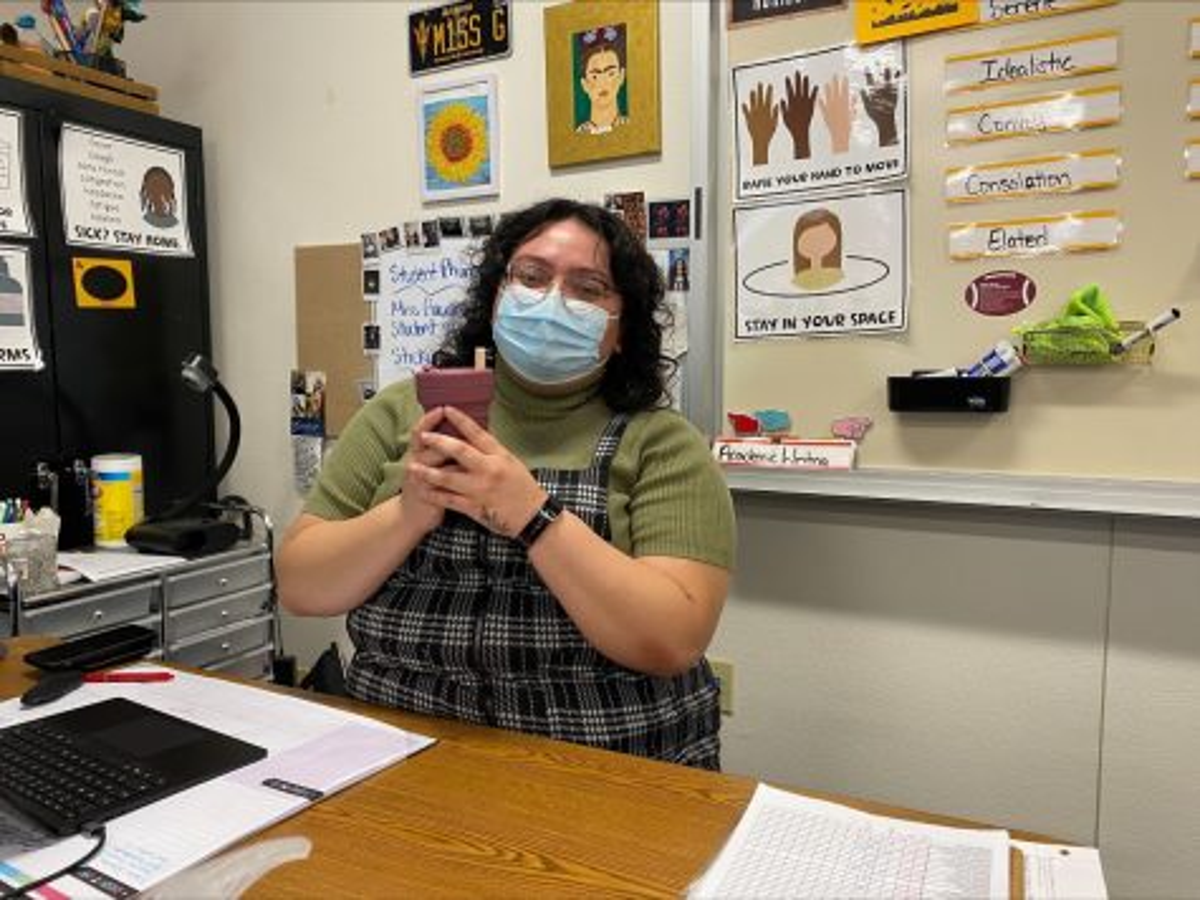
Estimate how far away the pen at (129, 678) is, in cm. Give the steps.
Edges: (86, 678), (174, 677)
True span across the line of sight ≈ 11.2 cm
Span in pixels = √((174 - 86)² + (678 - 677)²) = 88 px
Focal length ≈ 890 px
Depth = focal length × true span / span in pixels = 890 × 11.2 / 88 = 113.3 cm
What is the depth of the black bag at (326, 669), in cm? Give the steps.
Edges: (335, 642), (335, 696)
True span across the line of sight ≈ 9.0 cm
Span in pixels = 696 - 642 = 54 px
Depth = focal length × true span / span in pixels = 890 × 9.0 / 54 = 148.3 cm
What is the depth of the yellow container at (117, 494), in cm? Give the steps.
Edges: (116, 453), (121, 547)
True span across the line of sight ≈ 21.7 cm
Span in pixels = √((121 - 116)² + (547 - 453)²) = 94 px
Depth = focal length × true span / span in pixels = 890 × 21.7 / 94 = 205.5 cm
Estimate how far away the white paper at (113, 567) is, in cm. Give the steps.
Edges: (63, 567), (183, 558)
True span across the line of sight ≈ 25.1 cm
Span in pixels = √((183 - 63)² + (567 - 558)²) = 120 px
Depth = focal length × true span / span in pixels = 890 × 25.1 / 120 = 186.2 cm
